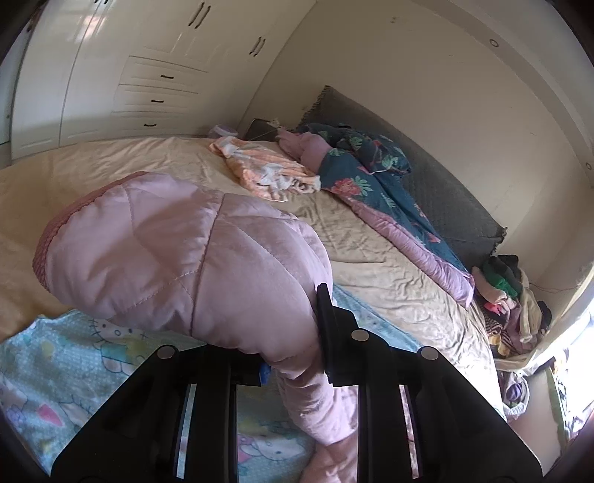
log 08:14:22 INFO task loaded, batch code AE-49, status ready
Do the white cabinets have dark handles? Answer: Yes, the handles on the white cabinets are dark.
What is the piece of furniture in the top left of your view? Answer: It is a white wardrobe with doors and drawers.
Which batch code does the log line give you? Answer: AE-49
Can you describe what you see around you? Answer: I see a bedroom with a large bed covered in a beige sheet, with a grey headboard and some bedding lying on it. My black gripper is at a puffy pink quilted item above a light blue patterned cloth. White cabinets with drawers stand on the far side, and a pile of clothes sits to the right of the bed.
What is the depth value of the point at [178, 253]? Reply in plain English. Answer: Estimated at 3.0 inches.
